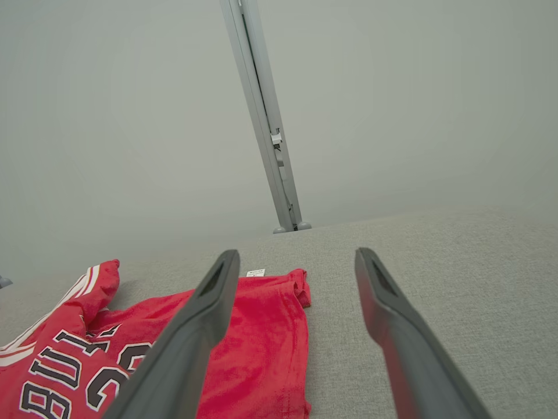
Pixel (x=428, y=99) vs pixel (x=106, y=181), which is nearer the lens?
pixel (x=428, y=99)
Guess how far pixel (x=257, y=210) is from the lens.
around 79.3 cm
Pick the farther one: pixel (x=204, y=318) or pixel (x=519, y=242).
pixel (x=519, y=242)
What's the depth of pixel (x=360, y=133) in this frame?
around 69.0 cm
